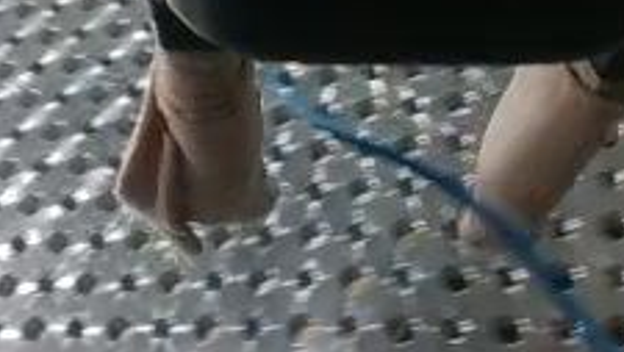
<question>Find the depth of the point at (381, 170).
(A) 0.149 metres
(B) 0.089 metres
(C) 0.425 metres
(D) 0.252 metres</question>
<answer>D</answer>
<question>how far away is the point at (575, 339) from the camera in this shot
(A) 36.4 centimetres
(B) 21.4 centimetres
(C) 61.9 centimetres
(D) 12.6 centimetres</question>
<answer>B</answer>
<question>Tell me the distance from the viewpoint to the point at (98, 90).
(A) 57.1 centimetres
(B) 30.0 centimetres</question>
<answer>B</answer>
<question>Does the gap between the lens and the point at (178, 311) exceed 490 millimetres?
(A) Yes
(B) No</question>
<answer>B</answer>
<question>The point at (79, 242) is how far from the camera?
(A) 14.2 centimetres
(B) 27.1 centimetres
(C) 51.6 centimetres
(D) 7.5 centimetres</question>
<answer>B</answer>
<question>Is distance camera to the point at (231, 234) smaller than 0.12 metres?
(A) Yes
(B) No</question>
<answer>B</answer>
